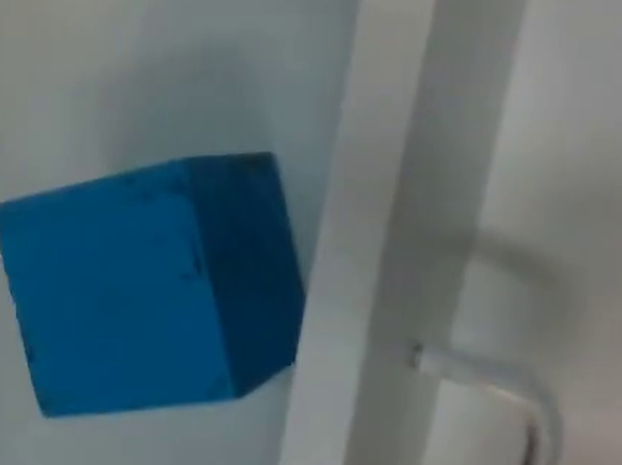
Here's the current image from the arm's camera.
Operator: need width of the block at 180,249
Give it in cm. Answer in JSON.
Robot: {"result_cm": 6.8}
